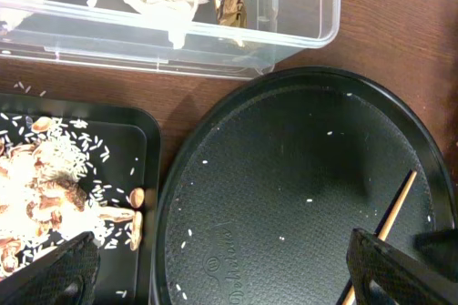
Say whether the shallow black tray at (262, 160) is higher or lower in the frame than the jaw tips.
higher
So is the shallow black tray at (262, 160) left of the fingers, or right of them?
right
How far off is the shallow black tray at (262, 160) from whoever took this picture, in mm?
307
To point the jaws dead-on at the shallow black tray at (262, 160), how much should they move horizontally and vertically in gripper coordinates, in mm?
39 right / 80 down
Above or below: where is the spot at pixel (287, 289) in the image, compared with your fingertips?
below
